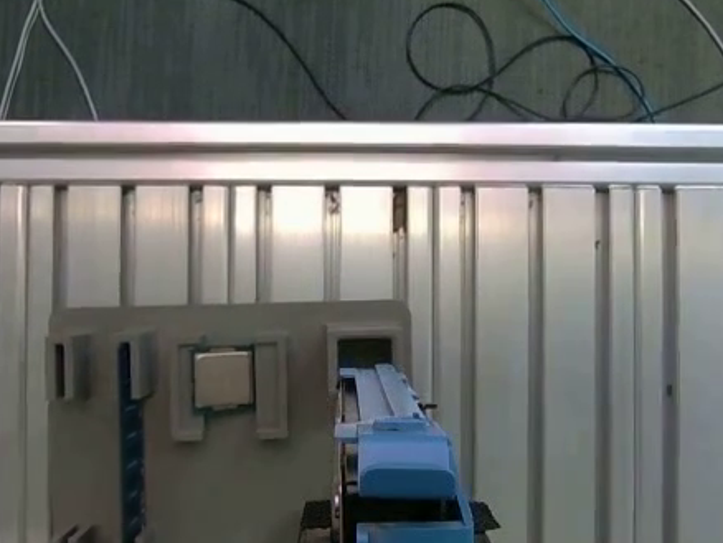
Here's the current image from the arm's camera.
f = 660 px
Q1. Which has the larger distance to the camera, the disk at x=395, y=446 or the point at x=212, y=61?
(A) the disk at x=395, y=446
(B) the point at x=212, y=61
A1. (B)

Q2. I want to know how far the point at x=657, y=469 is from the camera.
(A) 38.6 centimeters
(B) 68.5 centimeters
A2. (A)

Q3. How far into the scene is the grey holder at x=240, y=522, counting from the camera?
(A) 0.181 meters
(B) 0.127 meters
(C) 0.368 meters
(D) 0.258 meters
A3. (C)

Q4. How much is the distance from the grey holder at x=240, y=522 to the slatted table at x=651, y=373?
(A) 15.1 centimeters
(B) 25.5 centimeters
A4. (B)

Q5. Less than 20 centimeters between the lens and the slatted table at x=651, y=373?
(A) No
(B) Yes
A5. (A)

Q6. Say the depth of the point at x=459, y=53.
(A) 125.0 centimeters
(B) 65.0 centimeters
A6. (A)

